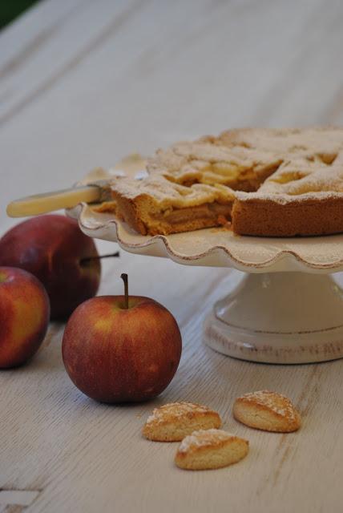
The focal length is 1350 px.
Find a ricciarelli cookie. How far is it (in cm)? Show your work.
Position in the image: (179, 421)
Endpoints: (143, 428), (218, 414)
Size in the image = sqrt((218 - 143)^2 + (428 - 414)^2) = 76 px
Actual size: about 4.8 cm
Depth = focal length * actual size / size in the image = 1350 * 4.8 / 76 = 85.3 cm
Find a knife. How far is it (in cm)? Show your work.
Position in the image: (78, 191)
Endpoints: (10, 216), (144, 165)
Size in the image = sqrt((144 - 10)^2 + (216 - 165)^2) = 143 px
Actual size: about 10.7 cm
Depth = focal length * actual size / size in the image = 1350 * 10.7 / 143 = 101.0 cm
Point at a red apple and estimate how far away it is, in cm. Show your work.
Position in the image: (121, 349)
Endpoints: (62, 349), (180, 349)
Size in the image = 180 - 62 = 118 px
Actual size: about 7.7 cm
Depth = focal length * actual size / size in the image = 1350 * 7.7 / 118 = 88.1 cm
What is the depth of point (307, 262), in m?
0.86
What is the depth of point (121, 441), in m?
0.84
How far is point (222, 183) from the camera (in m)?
1.00
